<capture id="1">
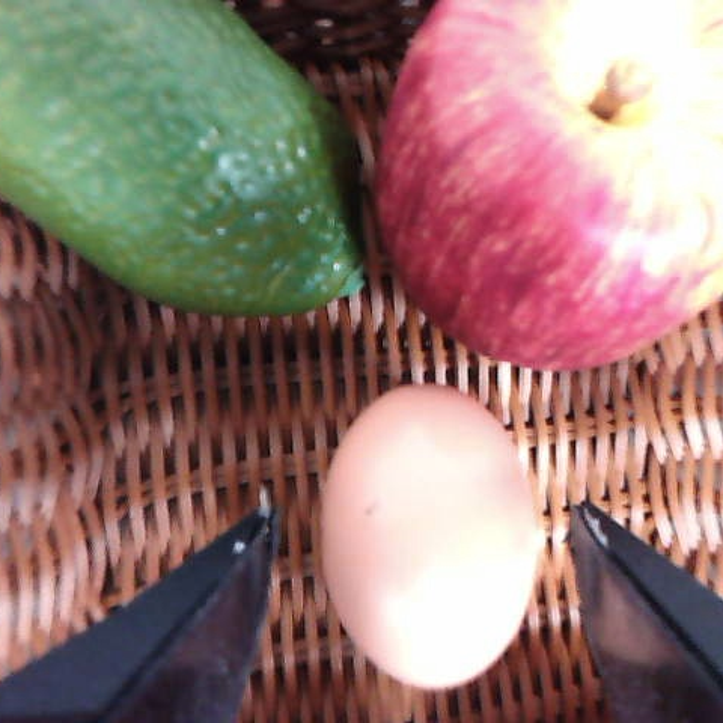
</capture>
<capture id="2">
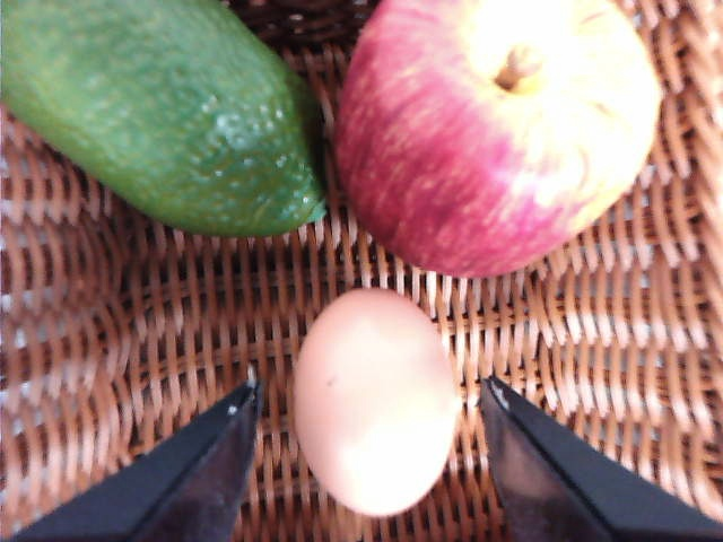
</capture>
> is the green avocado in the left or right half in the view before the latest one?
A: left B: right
A
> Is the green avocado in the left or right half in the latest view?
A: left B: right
A
